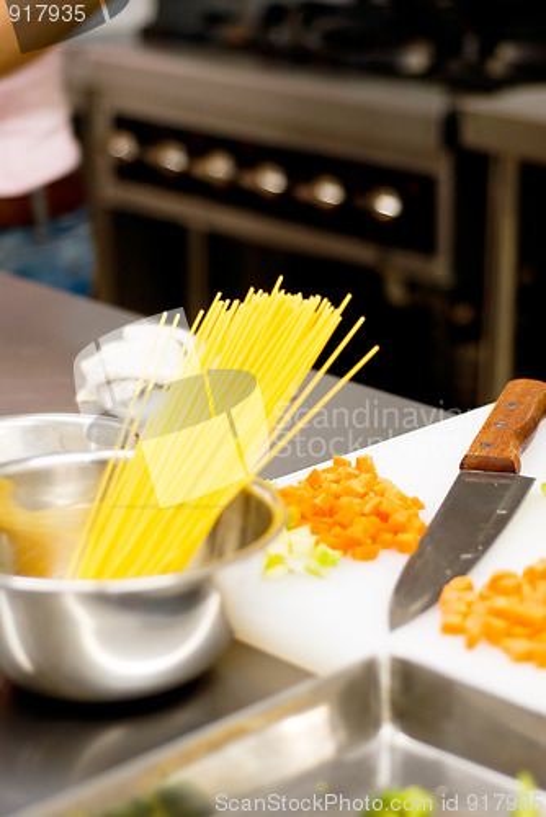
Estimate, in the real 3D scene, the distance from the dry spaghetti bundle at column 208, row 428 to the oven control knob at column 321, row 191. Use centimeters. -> 181.9 centimeters
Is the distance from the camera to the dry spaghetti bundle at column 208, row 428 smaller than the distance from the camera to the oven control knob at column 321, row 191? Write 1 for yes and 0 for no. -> 1
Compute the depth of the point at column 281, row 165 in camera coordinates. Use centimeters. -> 317.8 centimeters
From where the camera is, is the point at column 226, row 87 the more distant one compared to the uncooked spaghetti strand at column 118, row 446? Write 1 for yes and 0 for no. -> 1
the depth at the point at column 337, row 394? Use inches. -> 71.0 inches
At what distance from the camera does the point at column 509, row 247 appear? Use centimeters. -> 283.2 centimeters
